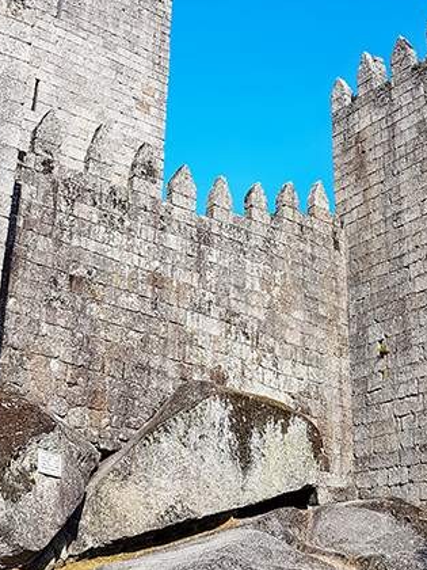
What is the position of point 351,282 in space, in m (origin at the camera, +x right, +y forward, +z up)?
(2.37, 14.99, 0.04)

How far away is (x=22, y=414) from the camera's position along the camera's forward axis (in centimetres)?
917

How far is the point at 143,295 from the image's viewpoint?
40.5ft

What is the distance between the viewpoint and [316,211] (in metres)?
15.3

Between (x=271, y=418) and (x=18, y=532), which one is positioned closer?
(x=18, y=532)

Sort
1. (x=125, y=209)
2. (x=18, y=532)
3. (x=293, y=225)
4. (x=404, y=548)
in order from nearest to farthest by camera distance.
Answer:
(x=18, y=532), (x=404, y=548), (x=125, y=209), (x=293, y=225)

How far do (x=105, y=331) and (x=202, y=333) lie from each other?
1745mm

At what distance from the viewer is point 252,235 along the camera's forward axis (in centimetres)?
1420

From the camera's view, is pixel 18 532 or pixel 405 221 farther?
pixel 405 221

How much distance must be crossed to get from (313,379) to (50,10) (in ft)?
33.3

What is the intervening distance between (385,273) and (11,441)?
7562 millimetres

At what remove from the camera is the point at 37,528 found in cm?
870

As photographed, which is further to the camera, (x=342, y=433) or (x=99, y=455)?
(x=342, y=433)

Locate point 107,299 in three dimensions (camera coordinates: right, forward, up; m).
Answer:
(-1.44, 11.89, -0.19)

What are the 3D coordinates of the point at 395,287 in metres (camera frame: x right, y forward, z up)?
(2.94, 14.16, -0.03)

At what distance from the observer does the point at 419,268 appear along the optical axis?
13734 millimetres

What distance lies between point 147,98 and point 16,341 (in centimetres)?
986

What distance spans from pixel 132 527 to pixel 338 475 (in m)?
4.84

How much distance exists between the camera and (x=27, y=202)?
452 inches

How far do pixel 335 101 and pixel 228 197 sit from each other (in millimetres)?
3632

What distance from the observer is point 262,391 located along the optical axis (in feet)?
44.0

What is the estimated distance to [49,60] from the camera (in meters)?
18.1

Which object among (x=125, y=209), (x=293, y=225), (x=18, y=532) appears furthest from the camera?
(x=293, y=225)
